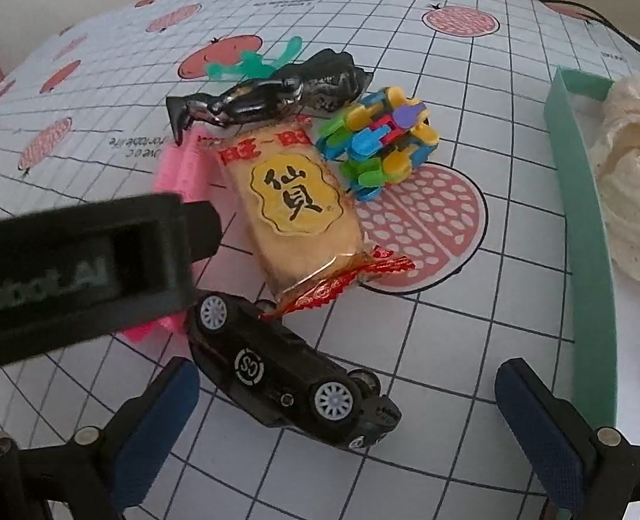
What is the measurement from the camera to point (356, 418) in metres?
0.081

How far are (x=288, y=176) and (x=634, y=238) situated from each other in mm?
136

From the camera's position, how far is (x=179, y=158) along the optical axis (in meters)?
0.151

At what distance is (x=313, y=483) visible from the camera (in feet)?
0.332

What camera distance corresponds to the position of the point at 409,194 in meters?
0.149

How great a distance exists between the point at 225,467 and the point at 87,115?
11.46 inches

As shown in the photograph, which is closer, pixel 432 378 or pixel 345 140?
pixel 432 378

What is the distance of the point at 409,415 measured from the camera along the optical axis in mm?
108

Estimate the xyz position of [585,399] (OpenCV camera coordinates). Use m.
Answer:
(0.086, 0.046, 0.087)

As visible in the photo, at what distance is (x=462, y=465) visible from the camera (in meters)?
0.096

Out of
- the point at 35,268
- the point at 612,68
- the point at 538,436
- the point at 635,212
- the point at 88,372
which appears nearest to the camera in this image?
the point at 35,268

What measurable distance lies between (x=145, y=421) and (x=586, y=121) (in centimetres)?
23.8

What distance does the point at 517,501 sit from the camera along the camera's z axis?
0.085 meters

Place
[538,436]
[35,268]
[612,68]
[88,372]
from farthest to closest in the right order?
1. [612,68]
2. [88,372]
3. [538,436]
4. [35,268]

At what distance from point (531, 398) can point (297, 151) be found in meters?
0.118

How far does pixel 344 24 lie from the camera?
24.0cm

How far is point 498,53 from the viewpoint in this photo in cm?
19.9

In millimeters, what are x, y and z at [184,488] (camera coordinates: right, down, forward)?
(-51, 83, 105)

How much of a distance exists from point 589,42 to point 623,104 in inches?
6.85

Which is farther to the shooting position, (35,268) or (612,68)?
(612,68)

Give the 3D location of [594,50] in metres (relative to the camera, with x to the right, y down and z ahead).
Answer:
(0.229, -0.179, 0.198)

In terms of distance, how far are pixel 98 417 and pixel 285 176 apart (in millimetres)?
127

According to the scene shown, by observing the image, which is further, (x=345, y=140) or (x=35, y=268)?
(x=345, y=140)
